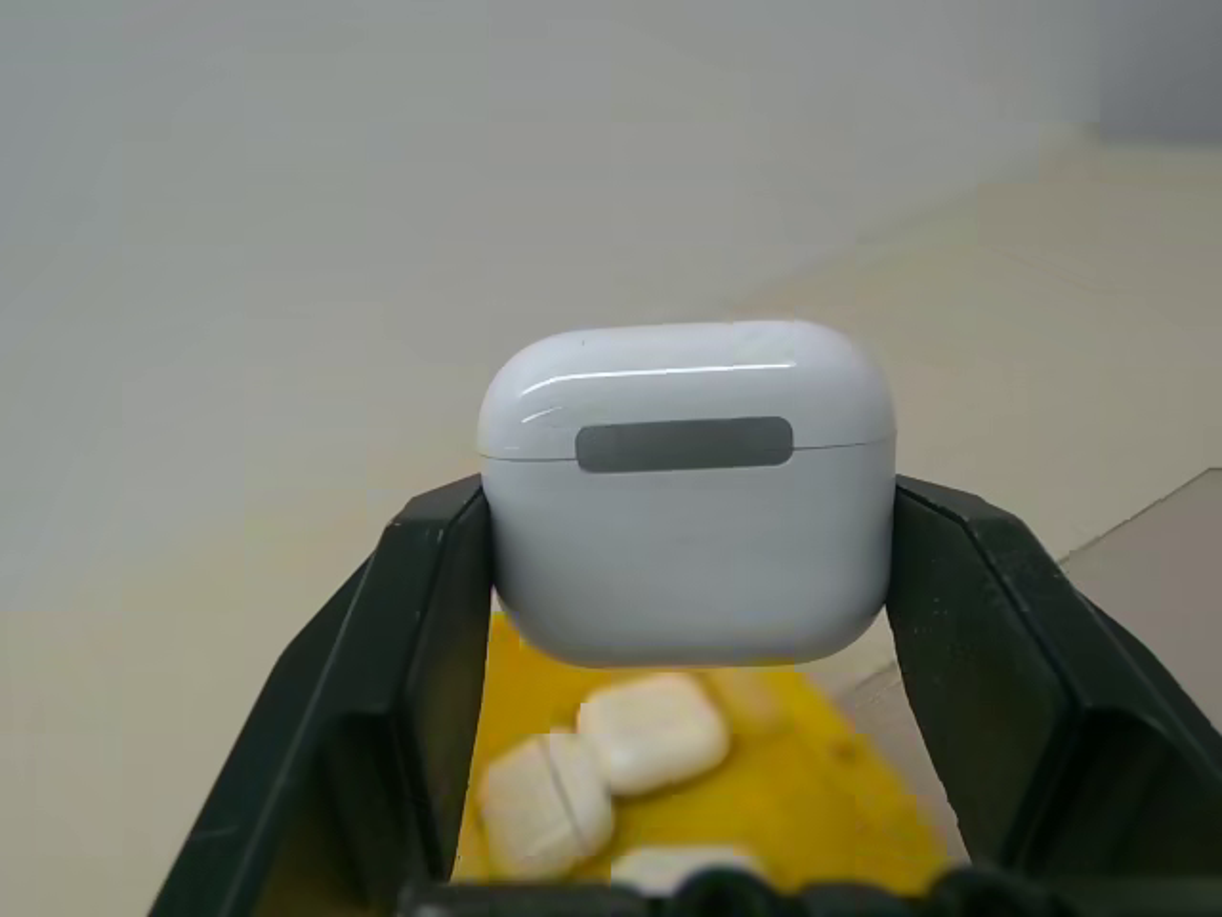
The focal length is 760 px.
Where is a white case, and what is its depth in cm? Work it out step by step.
Pixel: (686, 490)
Edges: (489, 499), (893, 488)
Apparent size = sqrt((893 - 489)**2 + (499 - 488)**2) = 404 px
Real size ~ 4.7 cm
Depth = focal length * real size / apparent size = 760 * 4.7 / 404 = 8.8 cm
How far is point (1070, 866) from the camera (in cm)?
6.5
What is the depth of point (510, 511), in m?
0.090
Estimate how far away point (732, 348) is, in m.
0.086
